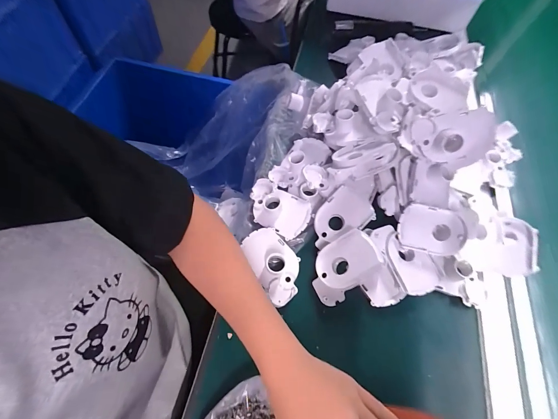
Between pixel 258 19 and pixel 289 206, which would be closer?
pixel 289 206

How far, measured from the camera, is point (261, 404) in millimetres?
300

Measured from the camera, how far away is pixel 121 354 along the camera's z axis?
0.245 meters

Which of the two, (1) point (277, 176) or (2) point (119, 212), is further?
(1) point (277, 176)

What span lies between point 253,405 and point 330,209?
0.860ft

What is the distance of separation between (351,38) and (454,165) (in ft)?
1.277

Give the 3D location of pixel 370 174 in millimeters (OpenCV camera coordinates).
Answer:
(136, -52, 412)

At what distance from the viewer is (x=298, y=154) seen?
0.440 meters

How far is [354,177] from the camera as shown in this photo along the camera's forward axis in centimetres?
40.1

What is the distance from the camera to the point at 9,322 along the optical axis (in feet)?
0.596

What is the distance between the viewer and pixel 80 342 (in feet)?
0.708

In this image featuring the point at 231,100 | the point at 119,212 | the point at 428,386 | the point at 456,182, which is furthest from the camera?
the point at 231,100

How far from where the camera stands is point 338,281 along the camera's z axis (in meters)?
0.367

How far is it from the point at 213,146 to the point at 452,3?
2.175ft

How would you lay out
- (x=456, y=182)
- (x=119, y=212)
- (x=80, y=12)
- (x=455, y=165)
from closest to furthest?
(x=119, y=212), (x=455, y=165), (x=456, y=182), (x=80, y=12)

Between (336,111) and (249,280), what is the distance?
0.285 m

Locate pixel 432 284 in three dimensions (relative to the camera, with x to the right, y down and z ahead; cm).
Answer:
(20.9, 10.2, 37.7)

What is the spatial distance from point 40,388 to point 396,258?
0.394 metres

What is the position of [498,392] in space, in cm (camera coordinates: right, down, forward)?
(27.3, 22.8, 34.3)

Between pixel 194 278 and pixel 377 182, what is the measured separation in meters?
0.302

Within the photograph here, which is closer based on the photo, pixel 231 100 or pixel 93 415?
pixel 93 415

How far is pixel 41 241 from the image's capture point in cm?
18.9

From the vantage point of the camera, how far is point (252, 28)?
103.6 centimetres
